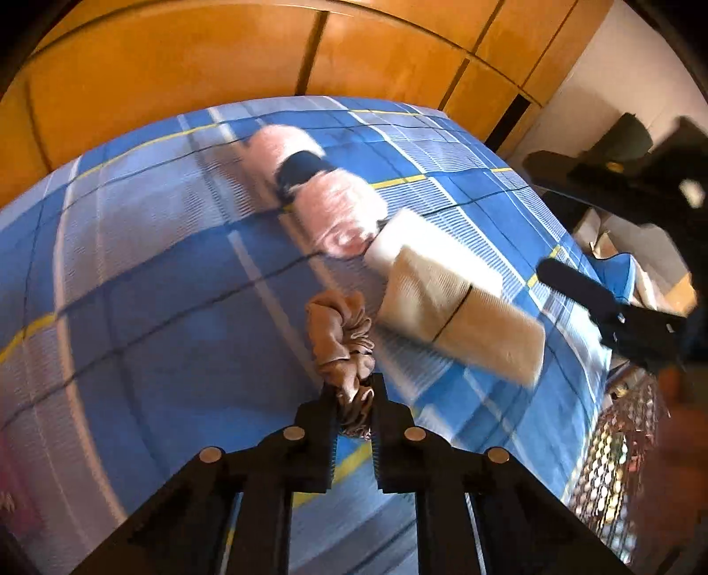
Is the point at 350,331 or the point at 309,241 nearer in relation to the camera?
the point at 350,331

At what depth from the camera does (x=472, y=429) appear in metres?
0.145

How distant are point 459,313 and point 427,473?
104 millimetres

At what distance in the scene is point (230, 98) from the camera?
10.12 inches

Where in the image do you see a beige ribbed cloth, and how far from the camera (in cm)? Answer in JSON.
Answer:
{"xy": [460, 314], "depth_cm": 14.6}

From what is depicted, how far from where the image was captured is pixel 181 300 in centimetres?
13.2

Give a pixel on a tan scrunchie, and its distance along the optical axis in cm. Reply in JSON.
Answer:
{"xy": [340, 335], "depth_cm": 12.1}

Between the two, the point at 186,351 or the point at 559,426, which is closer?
the point at 186,351

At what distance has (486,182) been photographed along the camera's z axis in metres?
0.321

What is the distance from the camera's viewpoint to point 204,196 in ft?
0.554

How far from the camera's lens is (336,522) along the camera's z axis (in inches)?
4.00

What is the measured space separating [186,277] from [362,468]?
144 millimetres

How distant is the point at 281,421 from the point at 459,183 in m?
0.314

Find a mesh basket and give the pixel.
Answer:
(620, 450)

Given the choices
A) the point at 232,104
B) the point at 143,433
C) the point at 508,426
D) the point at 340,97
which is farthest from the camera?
the point at 340,97

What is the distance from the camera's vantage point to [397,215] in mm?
186

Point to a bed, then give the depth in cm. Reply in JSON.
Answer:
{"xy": [146, 265], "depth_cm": 13.2}

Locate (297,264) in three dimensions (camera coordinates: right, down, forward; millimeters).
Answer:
(-34, -27, 166)

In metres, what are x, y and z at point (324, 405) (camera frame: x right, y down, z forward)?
(-0.010, 0.036, 0.096)

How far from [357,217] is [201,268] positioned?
10.1 cm

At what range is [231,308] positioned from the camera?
0.460 ft
